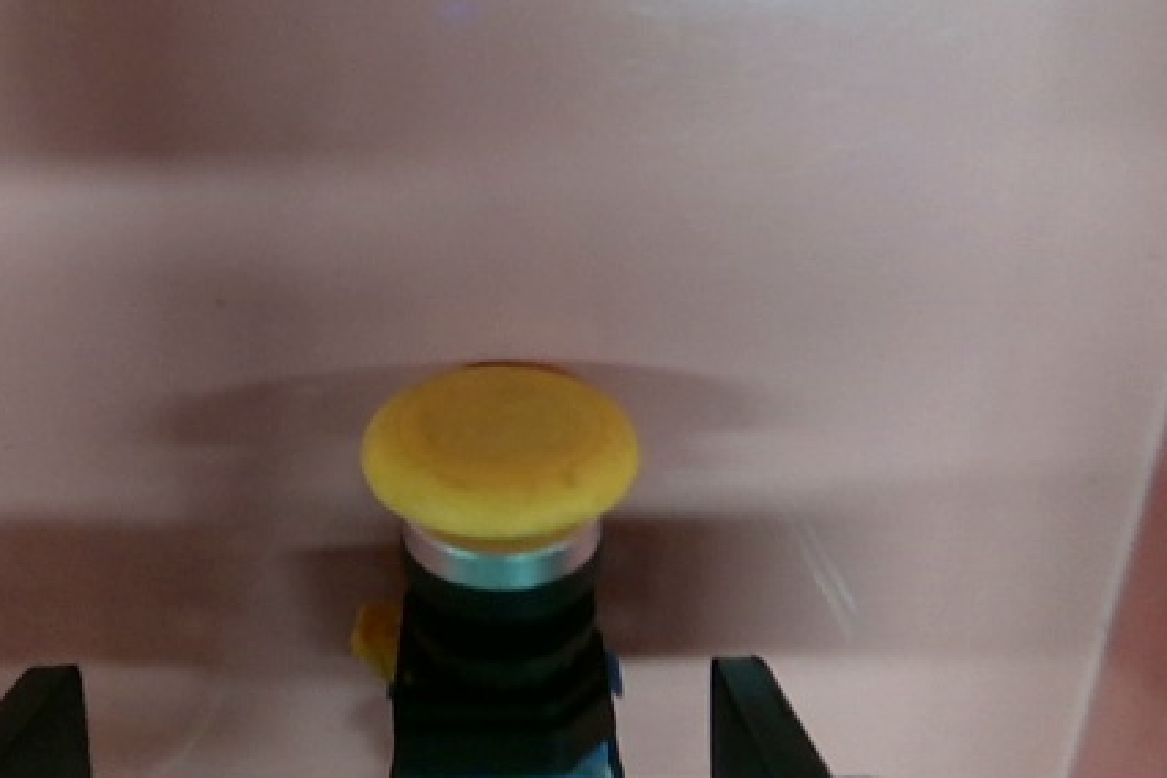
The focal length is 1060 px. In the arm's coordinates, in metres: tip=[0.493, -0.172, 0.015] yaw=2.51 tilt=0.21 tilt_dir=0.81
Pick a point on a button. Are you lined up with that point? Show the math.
Button: at (497, 642)
Spot straight below the gripper: (402, 688)
Error right in the picture ≈ 0.015 m
Error up in the picture ≈ 0.011 m
Picture right, in the arm's axes = (cos(yaw), sin(yaw)) = (cos(2.51), sin(2.51)) = (-0.807, 0.590)
Picture up, in the arm's axes = (-sin(yaw), cos(yaw)) = (-0.590, -0.807)
Move = error right × picture right + error up × picture up = 0.015 × (-0.807, 0.590) + 0.011 × (-0.590, -0.807) = (-0.019, 0.000) m
New position = tip + move = (0.493, -0.172) + (-0.019, 0.000) = (0.474, -0.172) m
Length of the move = √((-0.019)² + 0.000²) = 0.019 m
Lined up (within 0.02 m)? 0.019 < 0.02, so yes
